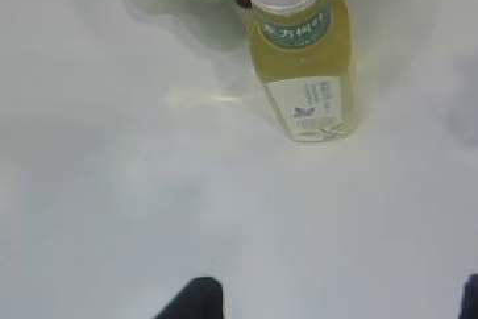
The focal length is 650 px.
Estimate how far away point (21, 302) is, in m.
0.480
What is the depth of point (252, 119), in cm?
50.7
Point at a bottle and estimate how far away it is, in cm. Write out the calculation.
Position in the image: (298, 33)
Edges: (249, 39), (349, 26)
Size in pixels = √((349 − 249)² + (39 − 26)²) = 101 px
True size ≈ 5.8 cm
Depth = focal length × true size ÷ size in pixels = 650 × 5.8 ÷ 101 = 37.3 cm
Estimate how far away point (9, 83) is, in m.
0.535
